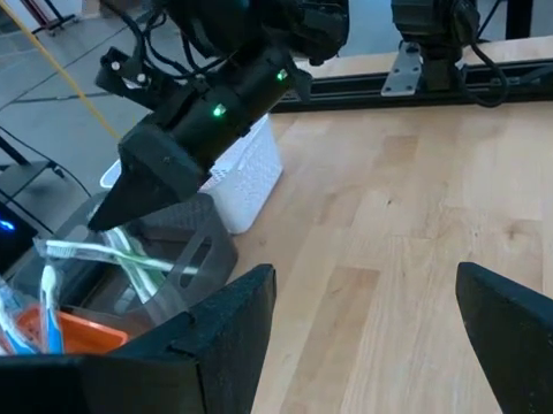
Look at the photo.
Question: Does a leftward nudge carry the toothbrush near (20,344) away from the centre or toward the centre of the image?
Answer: away from the centre

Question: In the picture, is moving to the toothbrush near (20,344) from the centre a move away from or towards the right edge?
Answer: away from

